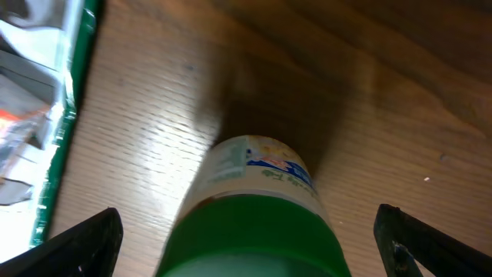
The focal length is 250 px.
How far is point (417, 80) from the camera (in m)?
0.126
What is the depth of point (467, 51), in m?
0.121
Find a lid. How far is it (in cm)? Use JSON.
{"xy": [250, 235], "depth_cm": 6.5}
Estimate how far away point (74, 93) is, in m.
0.129
